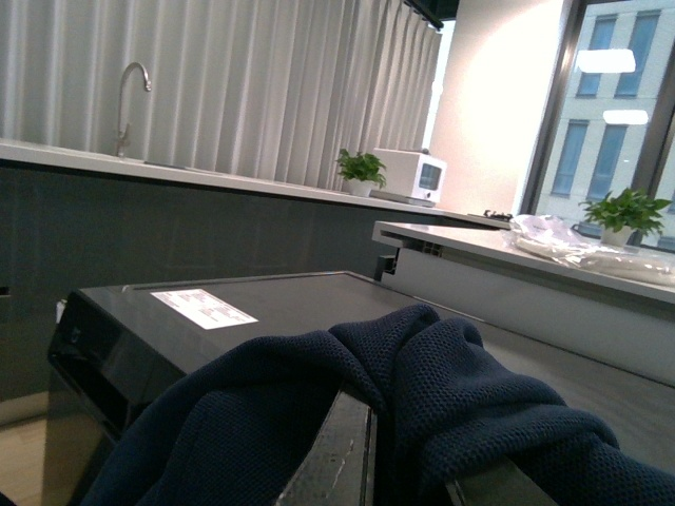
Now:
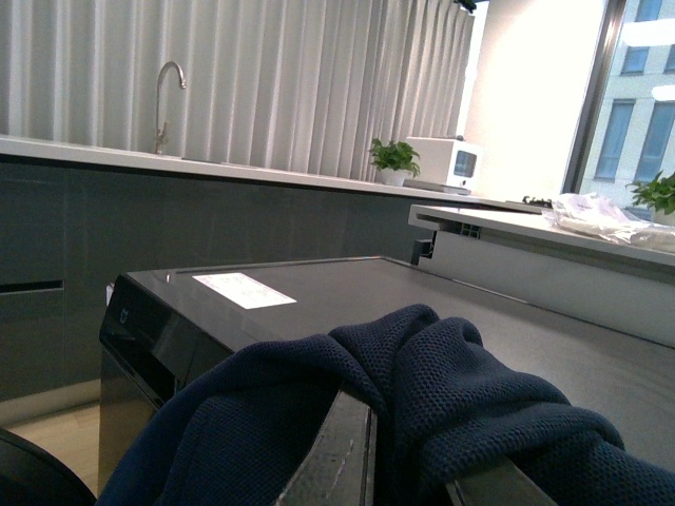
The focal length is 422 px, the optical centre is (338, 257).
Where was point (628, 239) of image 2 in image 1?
[577, 263]
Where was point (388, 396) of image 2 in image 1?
on the gripper
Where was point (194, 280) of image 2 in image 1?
[152, 298]
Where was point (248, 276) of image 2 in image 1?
[209, 293]
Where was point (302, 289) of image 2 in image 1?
[264, 307]
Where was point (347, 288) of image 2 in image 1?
[309, 305]
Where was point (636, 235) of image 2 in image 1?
[585, 259]
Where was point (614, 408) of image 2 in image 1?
hidden
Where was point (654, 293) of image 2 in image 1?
[600, 314]
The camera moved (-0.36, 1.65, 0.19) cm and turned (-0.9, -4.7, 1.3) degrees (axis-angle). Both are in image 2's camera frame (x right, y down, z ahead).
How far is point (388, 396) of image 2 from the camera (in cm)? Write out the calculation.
Same point in image 1: it moves with the camera, so can't triangulate
Depth by eye ~ 8.1 cm
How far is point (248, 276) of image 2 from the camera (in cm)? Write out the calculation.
Same point in image 1: (209, 293)
Lens distortion: small
With the camera's turn undone = (209, 293) rotated by (0.9, 4.7, -1.3) degrees = (247, 288)
Shift in y = 288 - 276 = 12 px
Pixels from centre = 288 - 257 = 31 px
Depth = (focal length * move down - pixels from centre * move ahead) / shift = (422 * 1.65 - 31 * 0.19) / 12 = (696.3 - 5.89) / 12 = 690.41 / 12 = 57.5 cm
